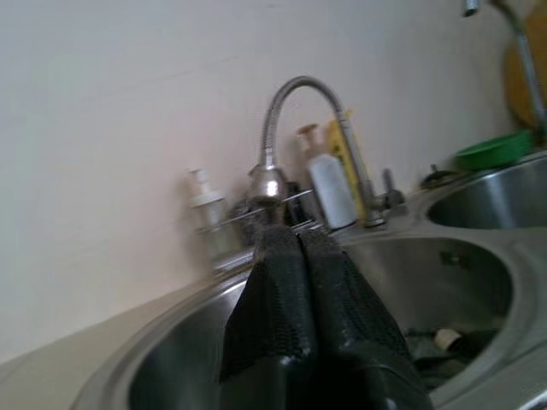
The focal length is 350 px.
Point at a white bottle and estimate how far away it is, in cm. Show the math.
Location: (326, 170)
Edge pixels: (310, 125), (345, 225)
Apparent size = √((345 - 310)² + (225 - 125)²) = 106 px
Actual size ≈ 18.5 cm
Distance from the camera = focal length × actual size / apparent size = 350 × 18.5 / 106 = 61.1 cm
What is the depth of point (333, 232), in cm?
60.7
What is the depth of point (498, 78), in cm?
84.6
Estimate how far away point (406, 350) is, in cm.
6.2
